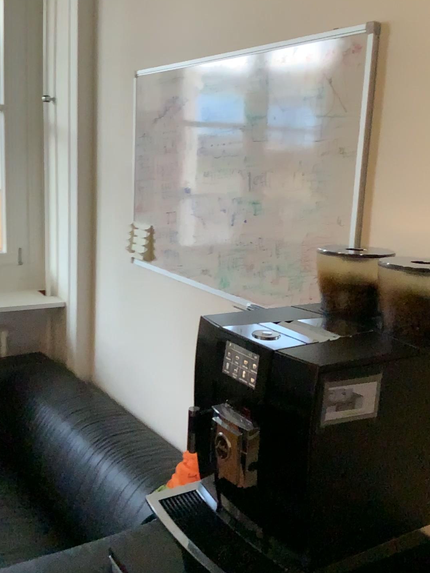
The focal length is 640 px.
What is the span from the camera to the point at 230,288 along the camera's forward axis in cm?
185

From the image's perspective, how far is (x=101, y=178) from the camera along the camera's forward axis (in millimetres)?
2676

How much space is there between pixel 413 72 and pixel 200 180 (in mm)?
847

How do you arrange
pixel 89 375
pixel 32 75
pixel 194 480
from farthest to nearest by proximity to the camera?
pixel 32 75, pixel 89 375, pixel 194 480

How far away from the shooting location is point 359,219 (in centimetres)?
141

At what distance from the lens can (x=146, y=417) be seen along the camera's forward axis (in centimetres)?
238

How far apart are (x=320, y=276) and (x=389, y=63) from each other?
0.48m

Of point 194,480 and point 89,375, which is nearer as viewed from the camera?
point 194,480

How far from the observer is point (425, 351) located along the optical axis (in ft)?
3.42

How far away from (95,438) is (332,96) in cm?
145

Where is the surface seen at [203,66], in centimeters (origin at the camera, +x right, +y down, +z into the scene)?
(-3, -66, 191)

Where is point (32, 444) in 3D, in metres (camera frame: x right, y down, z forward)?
(-0.71, 0.61, 2.51)

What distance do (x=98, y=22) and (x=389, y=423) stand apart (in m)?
2.19

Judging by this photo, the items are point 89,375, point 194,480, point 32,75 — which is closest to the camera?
point 194,480

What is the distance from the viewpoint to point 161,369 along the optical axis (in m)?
2.28

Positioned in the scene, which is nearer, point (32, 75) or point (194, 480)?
point (194, 480)

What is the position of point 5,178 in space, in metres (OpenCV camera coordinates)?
(-1.06, -0.55, 3.24)

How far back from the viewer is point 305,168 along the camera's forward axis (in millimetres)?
1525

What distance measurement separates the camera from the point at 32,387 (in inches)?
109

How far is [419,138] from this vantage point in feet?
4.09

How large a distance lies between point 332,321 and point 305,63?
66 cm

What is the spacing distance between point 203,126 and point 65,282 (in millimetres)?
1470
